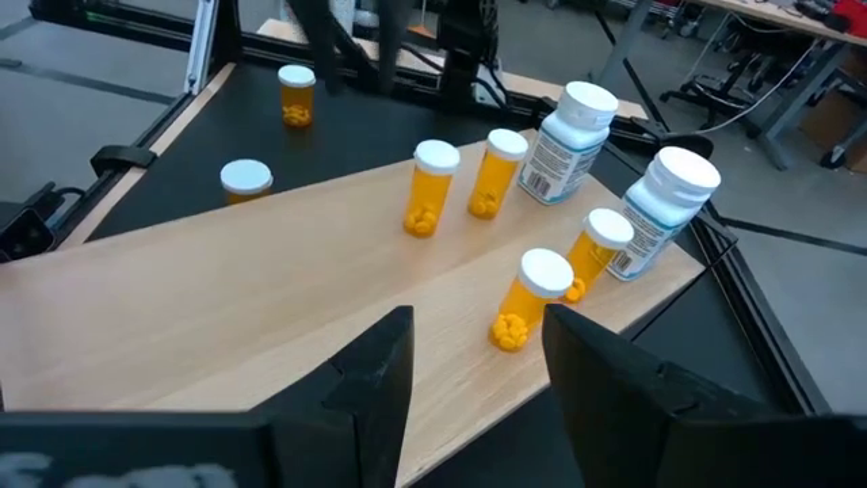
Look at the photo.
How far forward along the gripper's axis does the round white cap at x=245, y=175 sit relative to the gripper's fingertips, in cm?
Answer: 31.7
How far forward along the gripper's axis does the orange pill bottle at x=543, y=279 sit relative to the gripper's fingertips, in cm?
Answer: 9.0
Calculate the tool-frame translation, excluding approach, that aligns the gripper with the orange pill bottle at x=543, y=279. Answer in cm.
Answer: right: 4.0, down: 3.1
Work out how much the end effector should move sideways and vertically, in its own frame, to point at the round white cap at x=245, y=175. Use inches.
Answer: left: 7.6, down: 1.1
